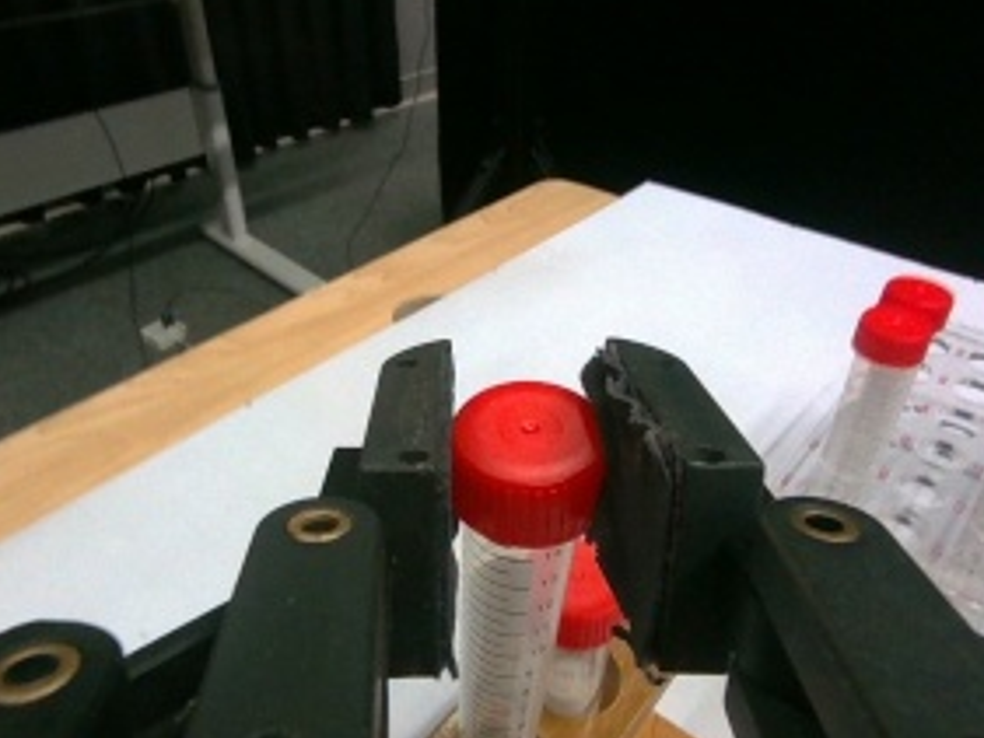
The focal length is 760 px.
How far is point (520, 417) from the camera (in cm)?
8.9
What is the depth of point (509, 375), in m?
0.426
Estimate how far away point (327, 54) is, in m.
2.336
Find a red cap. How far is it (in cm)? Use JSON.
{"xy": [530, 452], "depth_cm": 8.5}
